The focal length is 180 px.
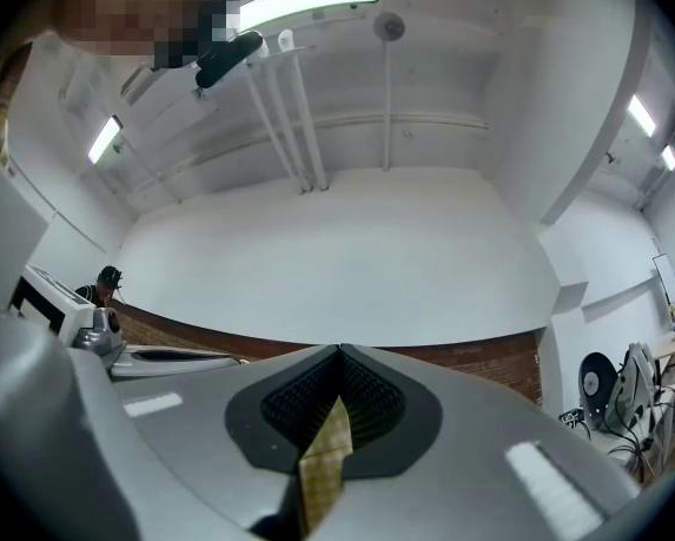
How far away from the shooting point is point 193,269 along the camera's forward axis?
57.90 inches

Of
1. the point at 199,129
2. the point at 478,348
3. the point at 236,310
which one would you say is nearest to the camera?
the point at 478,348

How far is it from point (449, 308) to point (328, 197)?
1.343 m

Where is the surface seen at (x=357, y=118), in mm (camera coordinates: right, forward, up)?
(174, 1284, 1375)

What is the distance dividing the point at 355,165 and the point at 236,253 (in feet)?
4.845

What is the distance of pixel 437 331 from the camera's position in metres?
0.934

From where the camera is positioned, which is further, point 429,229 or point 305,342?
point 429,229

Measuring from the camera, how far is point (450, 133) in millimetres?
1239

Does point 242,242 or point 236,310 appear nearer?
point 236,310

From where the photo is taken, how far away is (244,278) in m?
1.316

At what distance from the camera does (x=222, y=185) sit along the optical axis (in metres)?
1.955

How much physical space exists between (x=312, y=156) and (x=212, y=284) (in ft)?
4.551

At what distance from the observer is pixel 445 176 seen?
58.64 inches

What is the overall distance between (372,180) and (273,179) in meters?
1.155

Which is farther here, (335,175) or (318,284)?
(335,175)

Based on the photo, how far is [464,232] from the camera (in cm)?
117.9

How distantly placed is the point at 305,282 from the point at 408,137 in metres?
1.617

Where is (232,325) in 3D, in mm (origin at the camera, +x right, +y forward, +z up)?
(-751, 1159, -405)

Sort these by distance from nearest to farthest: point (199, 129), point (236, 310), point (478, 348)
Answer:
1. point (478, 348)
2. point (236, 310)
3. point (199, 129)

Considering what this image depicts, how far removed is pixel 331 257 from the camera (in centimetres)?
127.3

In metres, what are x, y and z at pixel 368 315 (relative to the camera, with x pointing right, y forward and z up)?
(0.184, 1.053, -0.272)

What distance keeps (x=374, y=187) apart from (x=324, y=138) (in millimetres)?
692

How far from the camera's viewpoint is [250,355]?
118.3 centimetres
